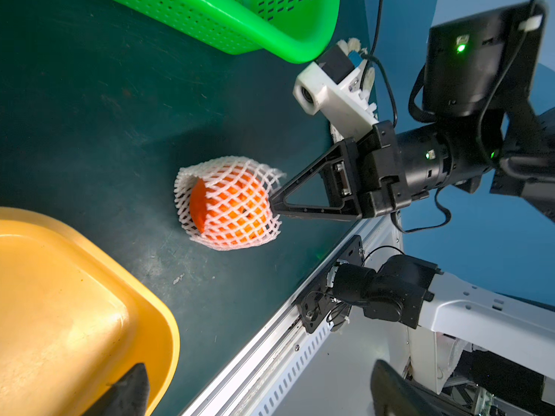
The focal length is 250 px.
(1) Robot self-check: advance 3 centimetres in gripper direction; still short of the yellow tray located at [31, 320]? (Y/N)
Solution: Y
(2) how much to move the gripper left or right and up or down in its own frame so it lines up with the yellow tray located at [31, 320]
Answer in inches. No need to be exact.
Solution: Shift 6 inches left and 2 inches down.
